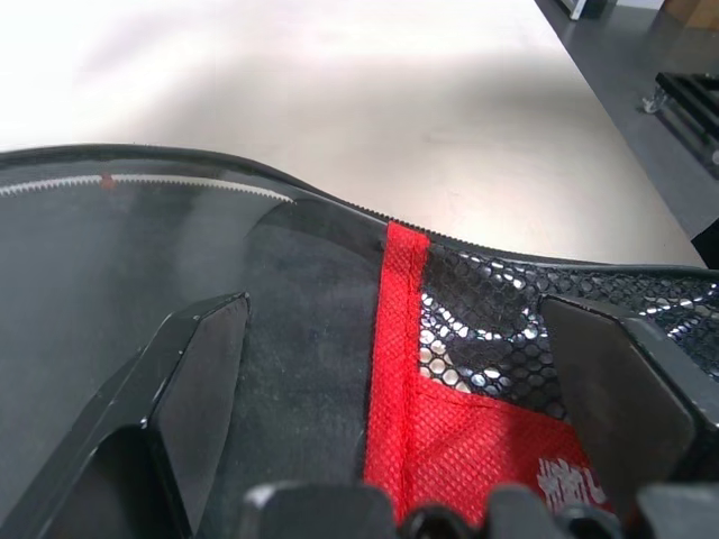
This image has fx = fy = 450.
Q: Estimate the extra distance from the camera to the surface at 396,113 compared with the surface at 200,156.
A: 2.8 in
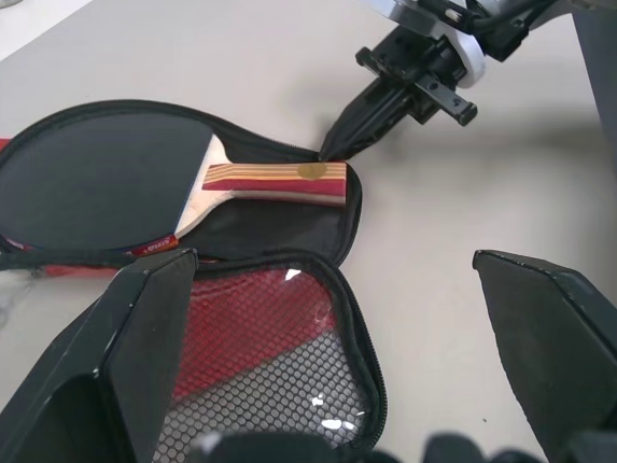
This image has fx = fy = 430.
Q: Estimate the extra distance from the camera to the surface at 47,132 compared with the surface at 321,393.
A: 5.1 in
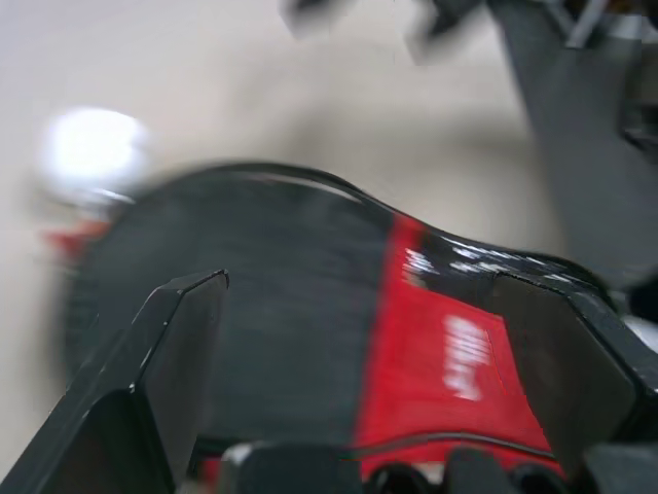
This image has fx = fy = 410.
Q: Estimate the extra distance from the camera to the surface at 365,266 compared with the surface at 545,290.
A: 5.7 in
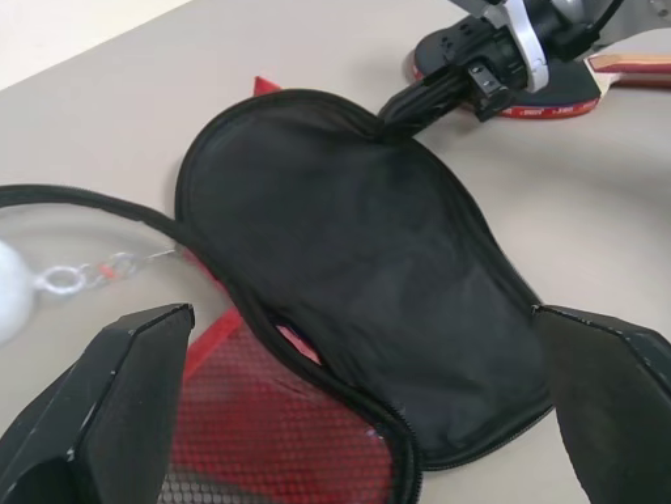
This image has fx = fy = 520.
Q: Estimate the extra distance from the camera to the surface at 109,286 compared with the surface at 144,324.
A: 7.0 in
